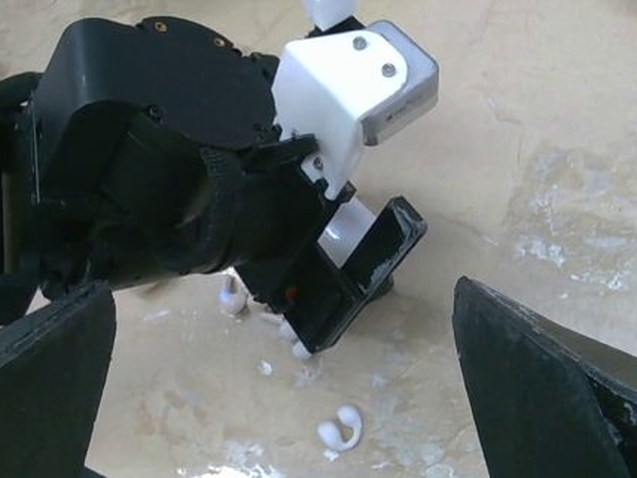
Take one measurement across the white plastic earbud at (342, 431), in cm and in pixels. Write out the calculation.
Real size: about 2.8 cm
Endpoints: (325, 445), (361, 416)
Size in pixels = sqrt((361 - 325)^2 + (445 - 416)^2) = 46 px
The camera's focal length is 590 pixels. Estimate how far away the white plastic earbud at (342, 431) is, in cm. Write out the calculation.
Depth = focal length * real size / size in pixels = 590 * 2.8 / 46 = 35.9 cm
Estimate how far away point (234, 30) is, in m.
0.52
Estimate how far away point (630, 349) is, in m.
0.32
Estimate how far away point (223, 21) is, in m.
0.53
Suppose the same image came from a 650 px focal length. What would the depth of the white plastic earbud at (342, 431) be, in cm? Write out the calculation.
Depth = focal length * real size / size in pixels = 650 * 2.8 / 46 = 39.6 cm
